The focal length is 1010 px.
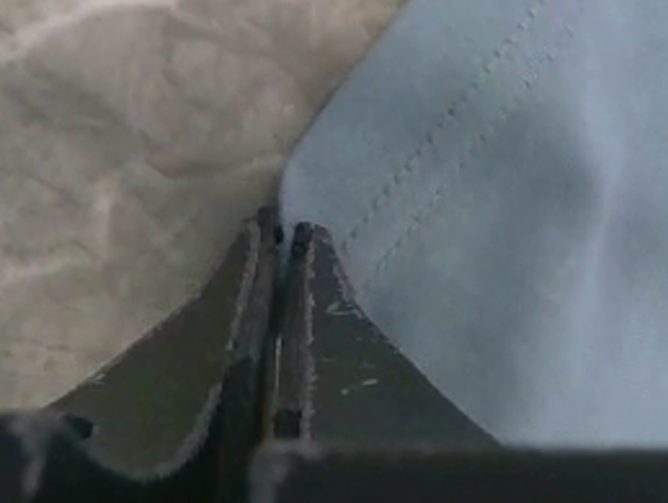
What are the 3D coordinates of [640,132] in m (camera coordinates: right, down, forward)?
(0.051, -0.020, 0.167)

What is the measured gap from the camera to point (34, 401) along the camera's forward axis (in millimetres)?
152

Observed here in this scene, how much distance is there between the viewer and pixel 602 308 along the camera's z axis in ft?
0.567

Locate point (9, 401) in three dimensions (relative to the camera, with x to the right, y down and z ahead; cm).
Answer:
(-4.8, 2.2, 15.1)

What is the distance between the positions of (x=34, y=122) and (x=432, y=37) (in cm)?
6.1

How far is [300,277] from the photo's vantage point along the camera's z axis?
120mm

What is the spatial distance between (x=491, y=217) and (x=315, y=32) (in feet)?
0.136

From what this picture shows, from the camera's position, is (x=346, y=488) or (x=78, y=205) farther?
(x=78, y=205)

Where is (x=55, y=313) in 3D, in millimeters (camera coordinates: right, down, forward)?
(-41, 9, 150)

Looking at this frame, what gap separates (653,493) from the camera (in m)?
0.034

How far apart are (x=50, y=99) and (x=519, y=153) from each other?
0.073 m

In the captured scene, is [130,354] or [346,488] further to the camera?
[130,354]

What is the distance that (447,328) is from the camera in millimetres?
166

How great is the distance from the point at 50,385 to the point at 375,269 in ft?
0.171

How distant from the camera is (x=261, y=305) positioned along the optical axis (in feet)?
0.365

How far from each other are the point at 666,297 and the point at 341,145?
65 millimetres

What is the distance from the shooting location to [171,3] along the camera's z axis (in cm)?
14.3

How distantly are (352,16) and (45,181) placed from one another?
5.1 centimetres

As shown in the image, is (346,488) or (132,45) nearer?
(346,488)

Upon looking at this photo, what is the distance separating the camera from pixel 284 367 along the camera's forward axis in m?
0.096

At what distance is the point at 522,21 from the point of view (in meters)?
0.157

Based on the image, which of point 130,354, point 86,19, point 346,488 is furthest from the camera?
point 86,19

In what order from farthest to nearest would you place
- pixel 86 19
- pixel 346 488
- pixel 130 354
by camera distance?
pixel 86 19 → pixel 130 354 → pixel 346 488
